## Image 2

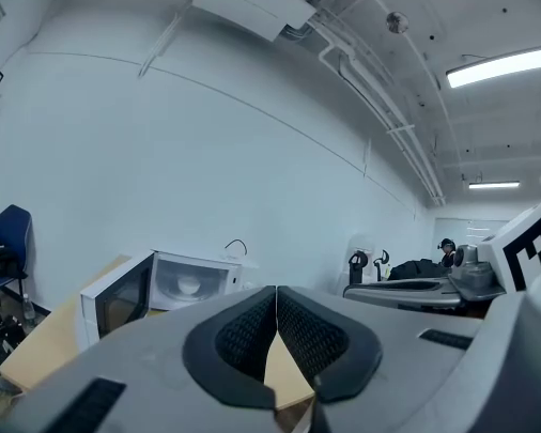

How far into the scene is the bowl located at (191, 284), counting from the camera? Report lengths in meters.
0.596 m
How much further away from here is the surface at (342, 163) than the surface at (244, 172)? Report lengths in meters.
0.500 m
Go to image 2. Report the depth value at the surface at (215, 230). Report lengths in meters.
1.107 m
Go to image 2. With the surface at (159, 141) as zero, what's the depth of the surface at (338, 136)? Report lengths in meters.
0.753 m
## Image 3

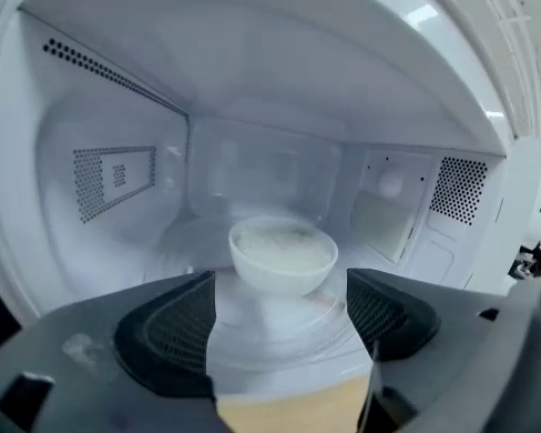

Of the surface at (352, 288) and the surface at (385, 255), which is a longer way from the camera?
the surface at (385, 255)
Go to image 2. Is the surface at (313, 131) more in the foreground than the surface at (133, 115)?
no
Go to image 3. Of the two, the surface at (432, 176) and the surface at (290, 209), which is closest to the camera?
the surface at (432, 176)
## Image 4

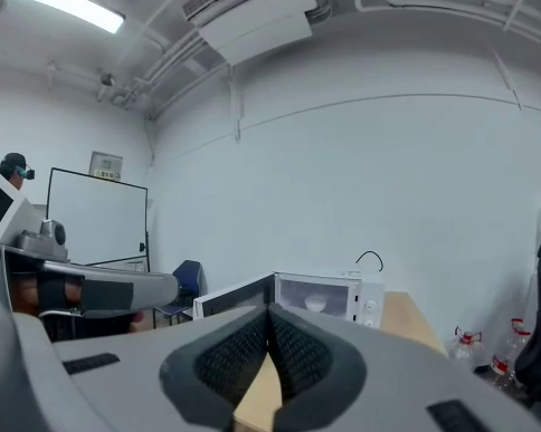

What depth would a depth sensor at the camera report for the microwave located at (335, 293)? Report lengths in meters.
0.578 m
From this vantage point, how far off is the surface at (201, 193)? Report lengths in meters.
1.658 m
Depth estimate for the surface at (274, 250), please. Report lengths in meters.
1.266 m
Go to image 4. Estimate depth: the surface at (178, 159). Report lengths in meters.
1.884 m
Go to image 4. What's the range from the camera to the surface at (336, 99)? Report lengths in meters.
1.082 m
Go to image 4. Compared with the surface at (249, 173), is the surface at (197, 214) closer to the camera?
no
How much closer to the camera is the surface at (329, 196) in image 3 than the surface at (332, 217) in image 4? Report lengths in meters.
0.762 m
